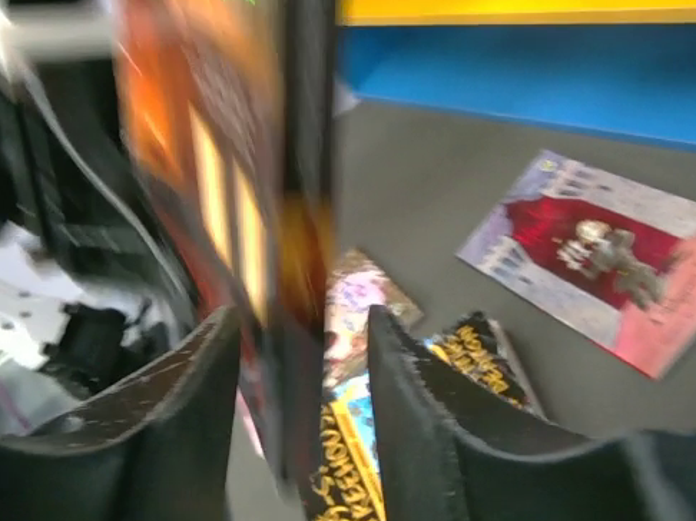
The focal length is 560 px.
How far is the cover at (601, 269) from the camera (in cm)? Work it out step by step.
Physical span: about 12.9 cm
Edges: (567, 324), (652, 189)
Apparent span = sqrt((652 - 567)^2 + (324 - 189)^2) = 160 px
Depth = focal length * physical span / apparent span = 560 * 12.9 / 160 = 45.1 cm
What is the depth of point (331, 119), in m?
0.103
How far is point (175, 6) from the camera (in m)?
0.143
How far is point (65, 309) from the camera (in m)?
0.581
